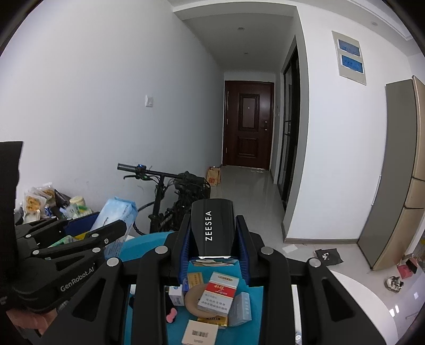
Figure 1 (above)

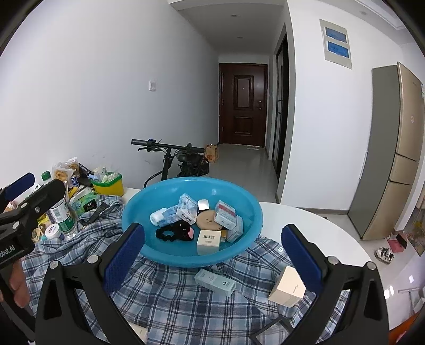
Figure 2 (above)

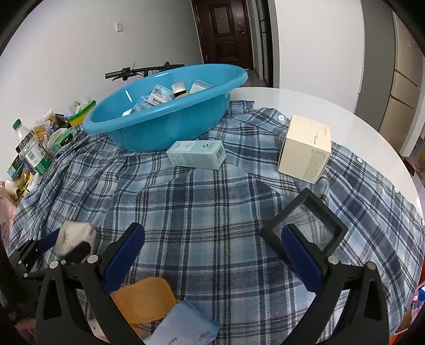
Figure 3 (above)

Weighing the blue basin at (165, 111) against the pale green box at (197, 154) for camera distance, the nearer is the blue basin.
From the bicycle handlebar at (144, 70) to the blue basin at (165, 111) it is 85.5 cm.
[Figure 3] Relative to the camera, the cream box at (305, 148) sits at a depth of 15.4 cm.
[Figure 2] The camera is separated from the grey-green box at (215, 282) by 26.4 cm.
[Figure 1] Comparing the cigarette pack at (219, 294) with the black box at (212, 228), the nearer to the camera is the black box.
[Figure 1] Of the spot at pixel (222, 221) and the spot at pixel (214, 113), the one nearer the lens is the spot at pixel (222, 221).
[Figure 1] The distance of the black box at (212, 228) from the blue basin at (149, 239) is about 30.0 cm.
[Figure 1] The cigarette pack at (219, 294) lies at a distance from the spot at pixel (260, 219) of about 177.6 cm.
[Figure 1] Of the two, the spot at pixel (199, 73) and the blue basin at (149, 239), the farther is the spot at pixel (199, 73).
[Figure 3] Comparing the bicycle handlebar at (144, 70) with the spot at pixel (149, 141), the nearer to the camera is the spot at pixel (149, 141).
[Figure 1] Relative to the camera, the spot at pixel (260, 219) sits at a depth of 188.7 cm.
